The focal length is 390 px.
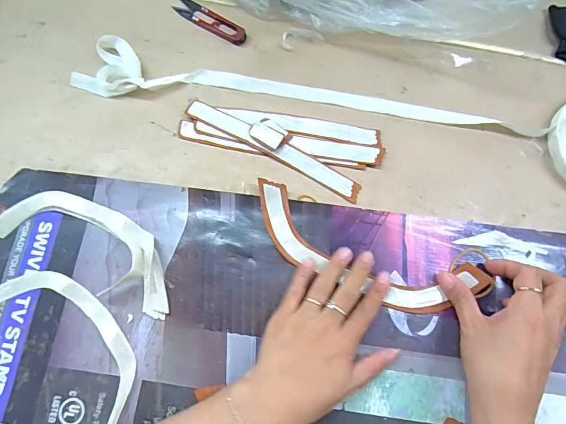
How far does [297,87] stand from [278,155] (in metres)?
0.08

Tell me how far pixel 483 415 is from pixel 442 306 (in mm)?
95

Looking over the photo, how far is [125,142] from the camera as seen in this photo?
412 mm

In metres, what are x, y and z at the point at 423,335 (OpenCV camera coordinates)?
(0.129, 0.113, 0.355)

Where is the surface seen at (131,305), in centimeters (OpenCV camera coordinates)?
(-14.5, 8.9, 37.0)

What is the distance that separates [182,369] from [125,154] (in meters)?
0.22

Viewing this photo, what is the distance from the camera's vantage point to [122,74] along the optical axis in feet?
1.38

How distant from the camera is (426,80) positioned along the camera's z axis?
1.388 ft

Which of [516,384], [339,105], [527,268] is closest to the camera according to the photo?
[516,384]

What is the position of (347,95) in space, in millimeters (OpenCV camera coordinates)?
(69, -125, 415)

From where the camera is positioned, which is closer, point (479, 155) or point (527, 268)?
point (527, 268)

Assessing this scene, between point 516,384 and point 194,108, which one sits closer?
point 516,384

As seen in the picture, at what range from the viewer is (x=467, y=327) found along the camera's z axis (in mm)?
326

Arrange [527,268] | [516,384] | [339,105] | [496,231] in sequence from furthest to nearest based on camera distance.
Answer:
[339,105] > [496,231] > [527,268] > [516,384]

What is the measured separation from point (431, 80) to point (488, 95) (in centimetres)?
6.0

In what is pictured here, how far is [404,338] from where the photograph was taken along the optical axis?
0.35 metres

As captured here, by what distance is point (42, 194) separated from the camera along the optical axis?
39.0 cm

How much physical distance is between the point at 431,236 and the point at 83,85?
0.40 m

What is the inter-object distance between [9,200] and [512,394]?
1.612 feet

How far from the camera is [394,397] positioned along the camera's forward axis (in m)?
0.34

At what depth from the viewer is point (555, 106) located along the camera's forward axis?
40.4cm

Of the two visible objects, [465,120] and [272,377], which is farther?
[465,120]

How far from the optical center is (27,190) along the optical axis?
405mm
